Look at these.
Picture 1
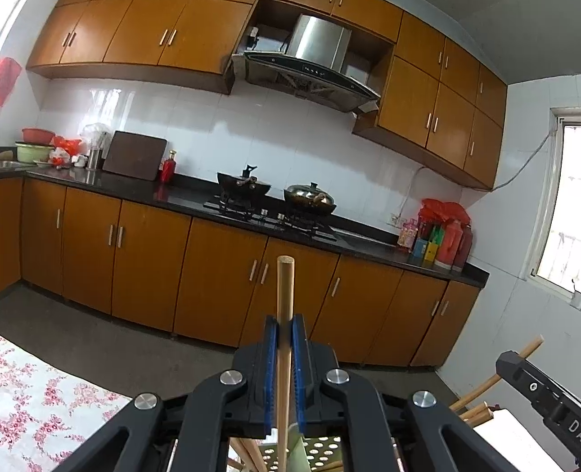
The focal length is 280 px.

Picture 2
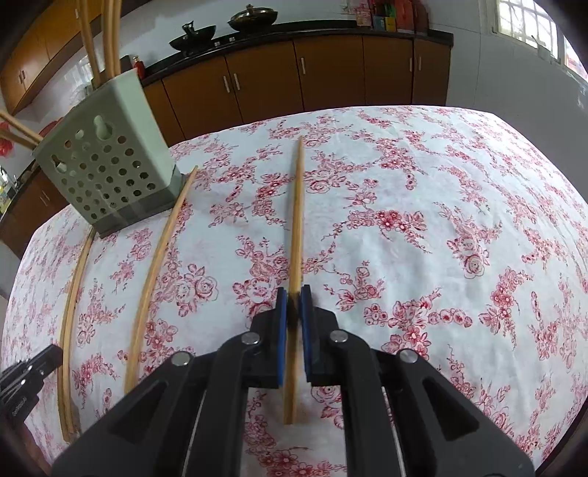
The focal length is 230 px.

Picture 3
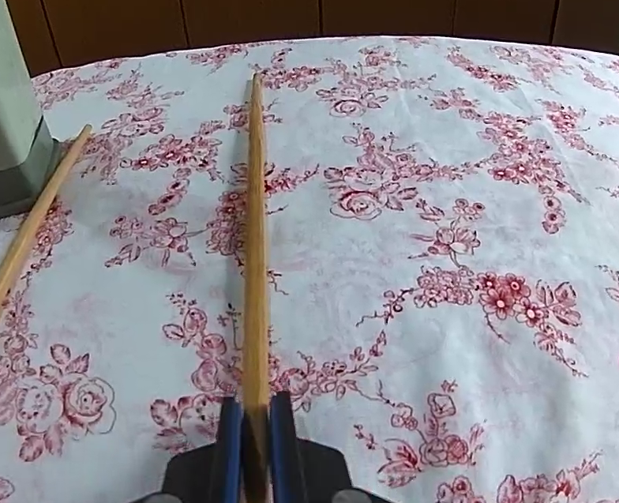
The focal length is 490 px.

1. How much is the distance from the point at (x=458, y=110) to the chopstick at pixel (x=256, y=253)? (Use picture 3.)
0.15 metres
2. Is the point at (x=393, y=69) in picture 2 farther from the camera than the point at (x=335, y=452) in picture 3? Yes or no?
yes
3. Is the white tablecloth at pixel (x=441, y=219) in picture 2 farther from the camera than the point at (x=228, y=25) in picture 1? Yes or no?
no
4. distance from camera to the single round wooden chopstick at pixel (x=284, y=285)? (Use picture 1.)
0.11 metres
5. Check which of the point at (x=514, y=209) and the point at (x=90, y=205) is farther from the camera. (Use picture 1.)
the point at (x=514, y=209)
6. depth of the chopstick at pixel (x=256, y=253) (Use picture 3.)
0.16 metres
